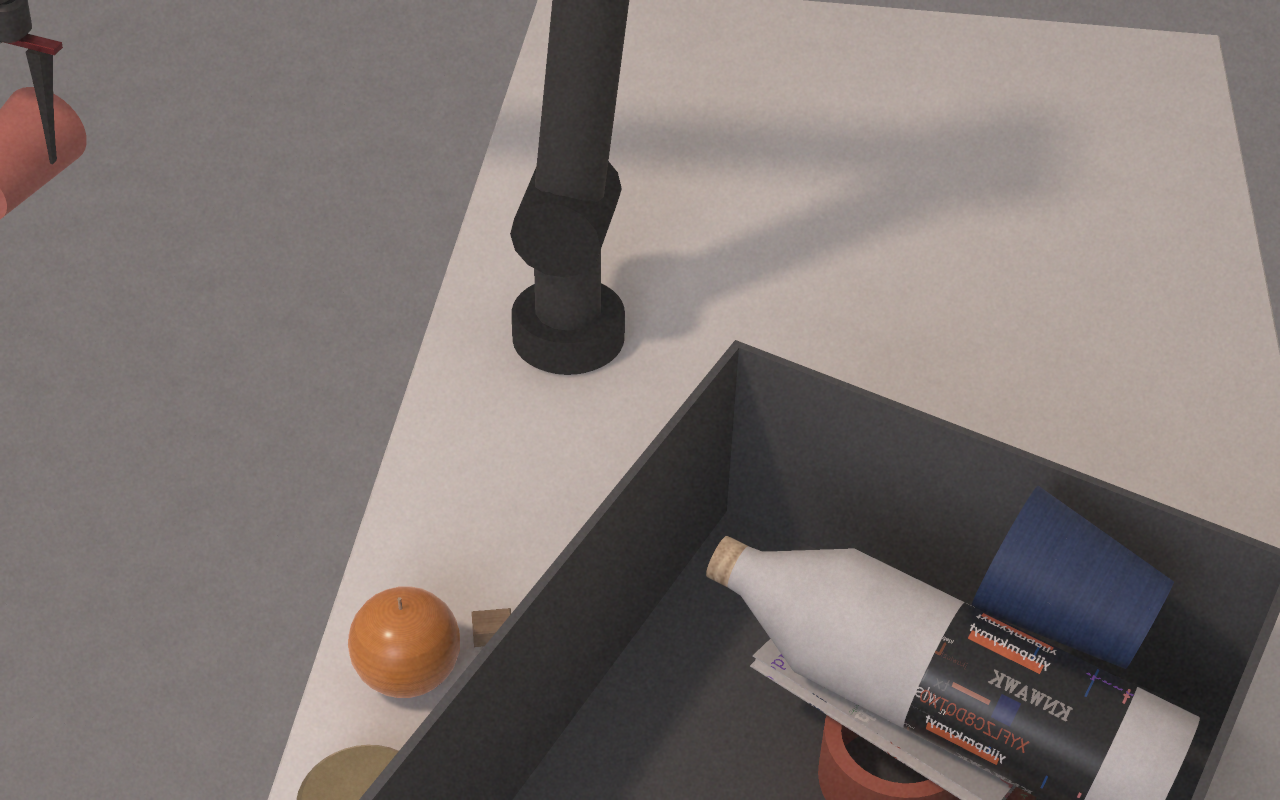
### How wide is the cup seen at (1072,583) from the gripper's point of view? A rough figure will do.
10 centimetres

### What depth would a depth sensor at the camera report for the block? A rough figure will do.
126 centimetres

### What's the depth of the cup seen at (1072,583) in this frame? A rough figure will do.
109 centimetres

